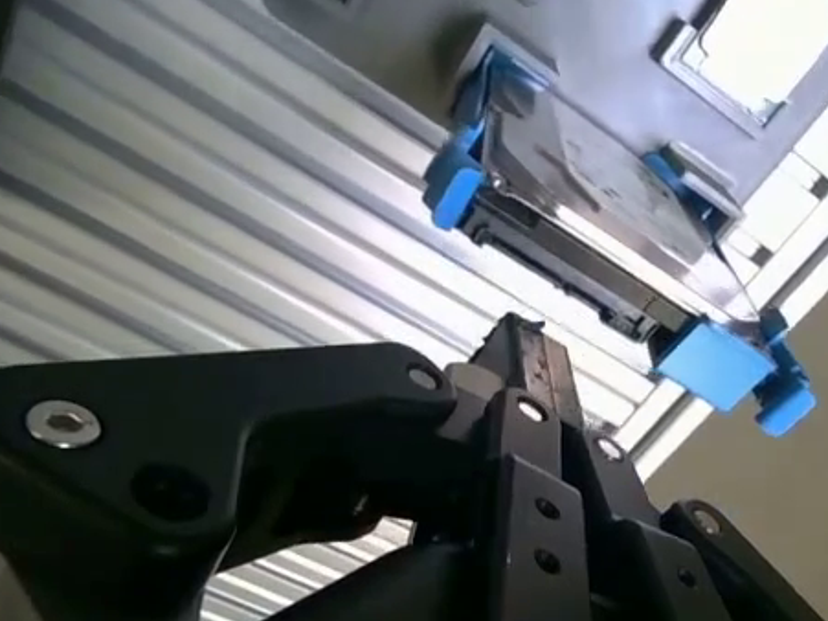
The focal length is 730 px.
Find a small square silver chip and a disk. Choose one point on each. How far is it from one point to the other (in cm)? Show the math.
Small square silver chip: at (768, 24), depth ≈ 27.6 cm
Disk: at (593, 206), depth ≈ 19.6 cm
Offset across the image ≈ 11.9 cm
Depth offset = 27.6 - 19.6 = 8.0 cm
Straight-line distance = √(offset across the image² + depth offset²) = √(11.9² + 8.0²) = 14.3 cm
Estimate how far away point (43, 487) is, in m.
0.066
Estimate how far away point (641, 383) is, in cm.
38.7
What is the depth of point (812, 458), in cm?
145.1
